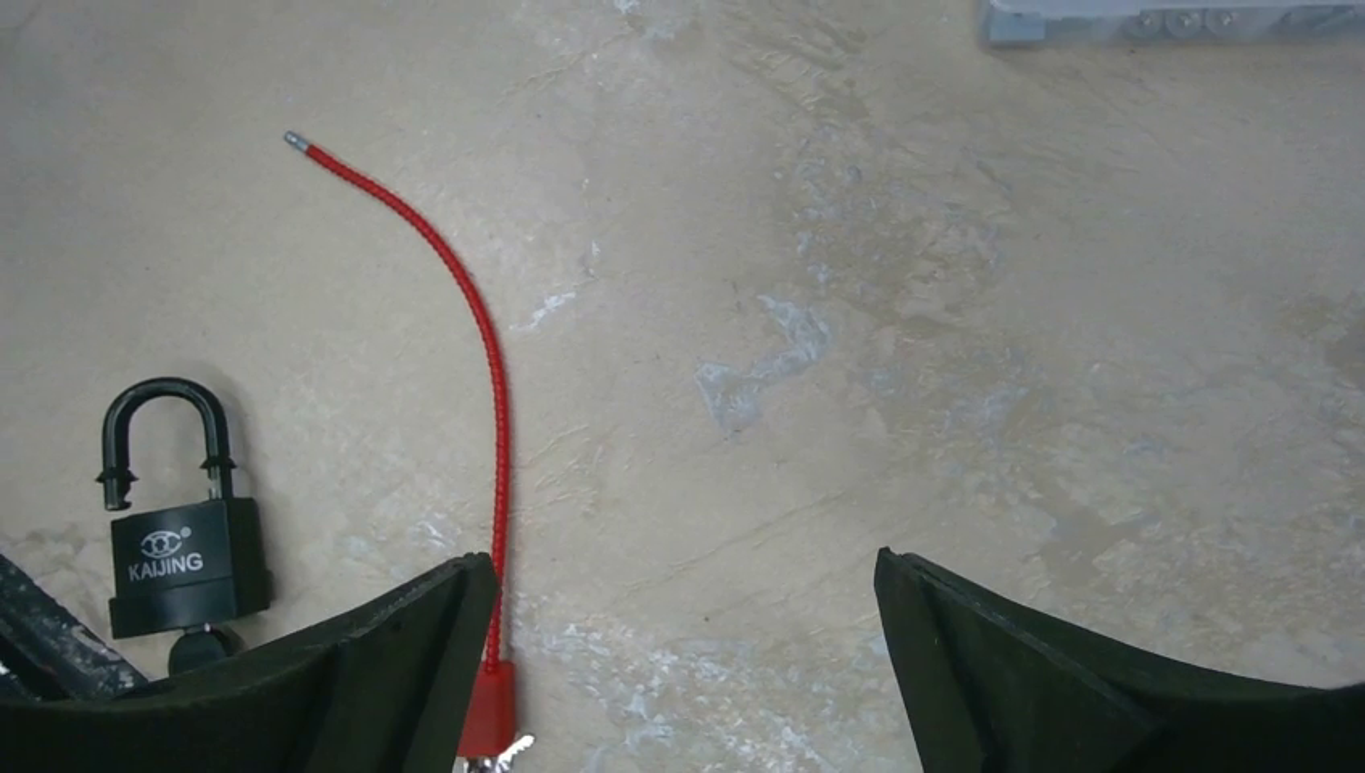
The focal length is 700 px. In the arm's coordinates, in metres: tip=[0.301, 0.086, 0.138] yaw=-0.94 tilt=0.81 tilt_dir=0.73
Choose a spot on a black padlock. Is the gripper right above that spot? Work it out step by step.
Black padlock: at (192, 575)
Where the gripper would land: (720, 509)
Gap right in the image ≈ -0.206 m
Gap up in the image ≈ -0.025 m
Image right, in the arm's axes = (cos(yaw), sin(yaw)) = (cos(-0.94), sin(-0.94)) = (0.590, -0.808)
Image up, in the arm's axes = (-sin(yaw), cos(yaw)) = (0.808, 0.590)
Move = gap right × image right + gap up × image up = -0.206 × (0.590, -0.808) + (-0.025) × (0.808, 0.590) = (-0.142, 0.152) m
Goal = tip + move = (0.301, 0.086) + (-0.142, 0.152) = (0.159, 0.238) m
Distance to move = √((-0.142)² + 0.152²) = 0.208 m
Lined up (within 0.02 m)? 0.208 ≥ 0.02, so no
